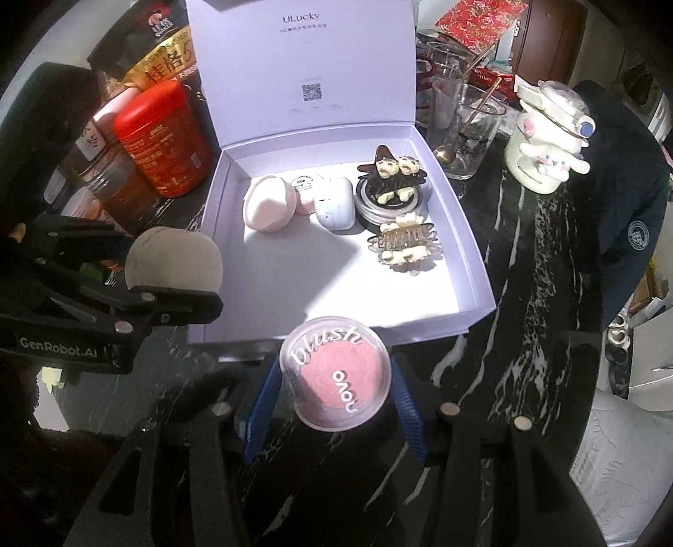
1. If the blush compact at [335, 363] and the red canister were towed in a line straight toward the camera, would the blush compact be in front?
A: no
B: yes
B
2. Which half of the frame is the worse place to drop a tool that must not touch the red canister, right or left?
A: right
B: left
B
3. If a point cloud filter discards everything nearer than a cutoff distance, which of the red canister or the blush compact could survive while the other is cut?
A: the blush compact
B: the red canister
B
4. With scissors working up from the picture's bottom, which of the blush compact or the red canister do they reach first?
A: the blush compact
B: the red canister
A
5. If we keep only the pixel columns to the right of the blush compact's center, is the red canister's center kept?
A: no
B: yes
A
